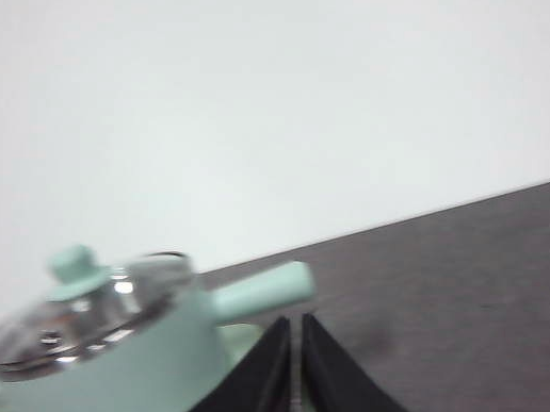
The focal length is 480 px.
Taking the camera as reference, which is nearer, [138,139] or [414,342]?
[414,342]

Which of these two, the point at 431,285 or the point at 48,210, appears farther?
the point at 48,210

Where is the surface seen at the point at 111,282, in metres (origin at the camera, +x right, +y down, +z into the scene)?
(-0.125, 0.059, 0.372)

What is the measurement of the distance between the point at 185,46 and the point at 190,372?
20.67 inches

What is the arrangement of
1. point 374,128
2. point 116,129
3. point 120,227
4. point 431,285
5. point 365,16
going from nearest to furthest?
point 431,285, point 365,16, point 374,128, point 116,129, point 120,227

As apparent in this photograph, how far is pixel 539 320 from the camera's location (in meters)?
0.397

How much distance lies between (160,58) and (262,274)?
47.7cm

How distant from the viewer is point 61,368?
0.981 ft

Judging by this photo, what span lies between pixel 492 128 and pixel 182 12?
0.471 m

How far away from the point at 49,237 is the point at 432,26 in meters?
0.714

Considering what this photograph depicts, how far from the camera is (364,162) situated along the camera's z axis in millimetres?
725

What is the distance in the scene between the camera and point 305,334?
4.27 inches

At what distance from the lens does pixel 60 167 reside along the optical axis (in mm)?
819

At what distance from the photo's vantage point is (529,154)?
2.201ft

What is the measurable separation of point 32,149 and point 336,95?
509 millimetres

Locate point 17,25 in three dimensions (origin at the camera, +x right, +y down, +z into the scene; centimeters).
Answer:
(-39.1, -27.6, 75.6)

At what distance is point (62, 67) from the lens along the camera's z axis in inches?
30.12

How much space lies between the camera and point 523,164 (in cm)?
67.6

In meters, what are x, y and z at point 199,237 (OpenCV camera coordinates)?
(-0.127, 0.054, 0.816)

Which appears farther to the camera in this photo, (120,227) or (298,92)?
(120,227)

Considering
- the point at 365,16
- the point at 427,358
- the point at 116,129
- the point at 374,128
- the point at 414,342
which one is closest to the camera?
the point at 427,358

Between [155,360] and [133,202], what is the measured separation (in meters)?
0.536

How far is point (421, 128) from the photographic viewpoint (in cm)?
69.1
